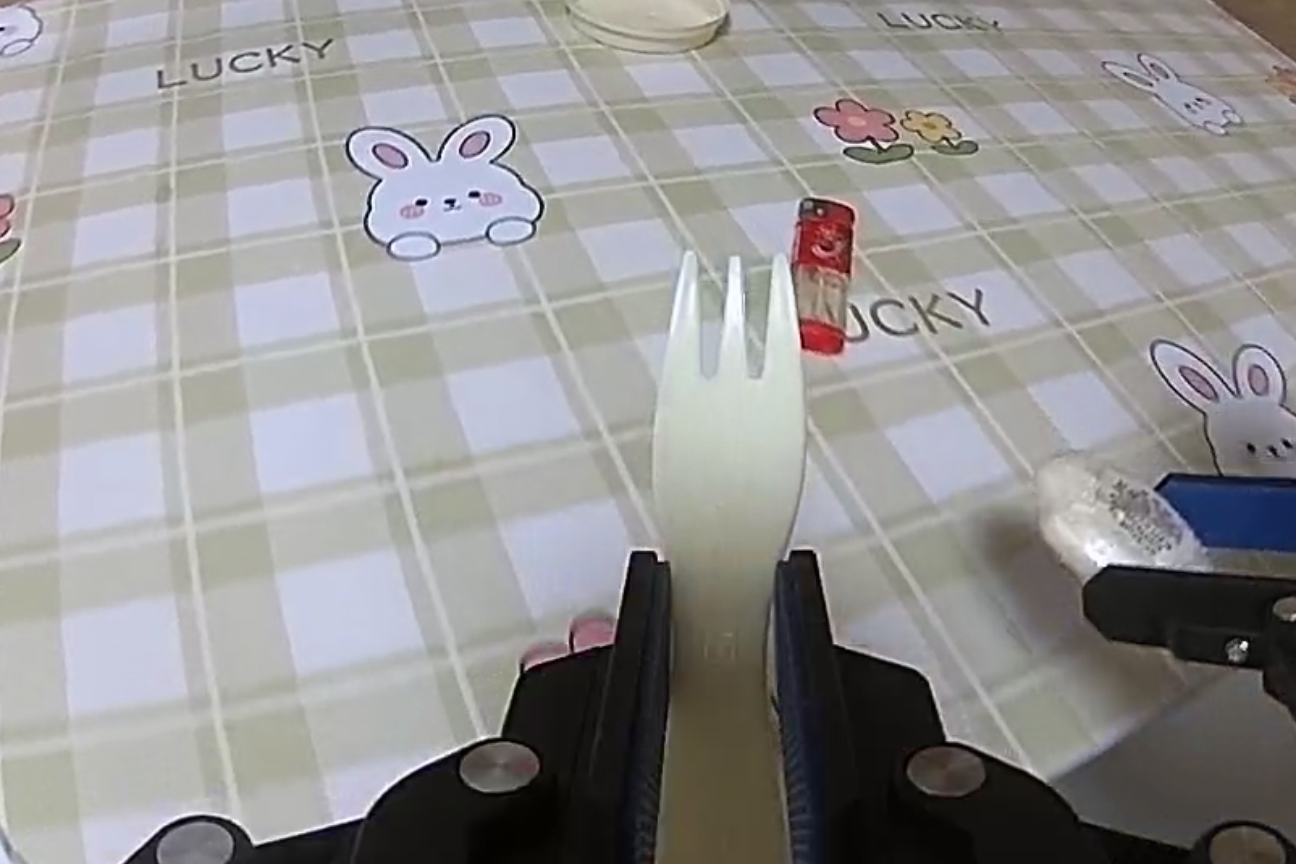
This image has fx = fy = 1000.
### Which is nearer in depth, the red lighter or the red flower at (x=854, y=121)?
red lighter

